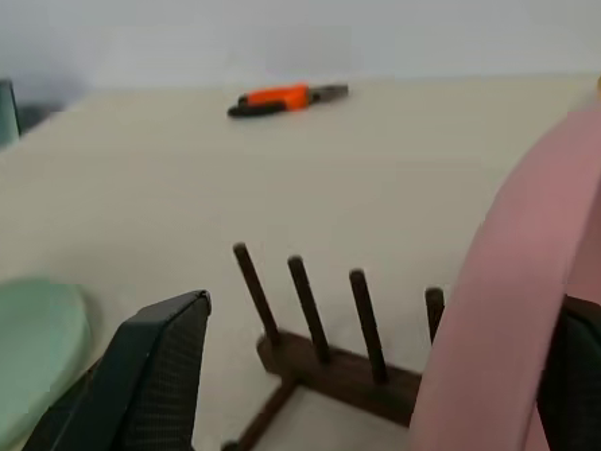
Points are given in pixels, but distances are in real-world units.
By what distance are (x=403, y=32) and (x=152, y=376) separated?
606 mm

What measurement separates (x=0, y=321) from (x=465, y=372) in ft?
1.476

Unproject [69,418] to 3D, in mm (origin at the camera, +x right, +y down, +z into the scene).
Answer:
(-28, 24, 63)

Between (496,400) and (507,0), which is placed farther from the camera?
(507,0)

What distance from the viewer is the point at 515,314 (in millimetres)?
77

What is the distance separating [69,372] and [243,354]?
0.422ft

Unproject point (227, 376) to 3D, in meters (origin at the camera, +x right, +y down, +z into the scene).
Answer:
(-0.047, 0.096, 0.334)

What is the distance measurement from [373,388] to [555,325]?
215 mm

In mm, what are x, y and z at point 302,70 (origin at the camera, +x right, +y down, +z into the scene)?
(3, -199, 702)

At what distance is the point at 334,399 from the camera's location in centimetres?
30.1

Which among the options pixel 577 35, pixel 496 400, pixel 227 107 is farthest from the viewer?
pixel 227 107

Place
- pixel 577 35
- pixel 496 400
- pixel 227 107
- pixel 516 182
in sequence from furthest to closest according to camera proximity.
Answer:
pixel 227 107
pixel 577 35
pixel 516 182
pixel 496 400

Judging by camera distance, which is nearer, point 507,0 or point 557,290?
point 557,290

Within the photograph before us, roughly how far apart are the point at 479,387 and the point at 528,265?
20 millimetres

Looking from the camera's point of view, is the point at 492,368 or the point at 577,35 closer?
the point at 492,368

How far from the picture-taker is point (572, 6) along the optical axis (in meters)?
0.517

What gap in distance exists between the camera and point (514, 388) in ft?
0.237

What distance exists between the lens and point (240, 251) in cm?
31.2

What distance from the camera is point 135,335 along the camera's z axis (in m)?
0.077

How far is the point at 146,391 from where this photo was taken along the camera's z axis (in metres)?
0.068

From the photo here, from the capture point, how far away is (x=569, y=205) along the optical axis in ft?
0.276

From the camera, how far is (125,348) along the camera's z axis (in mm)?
74
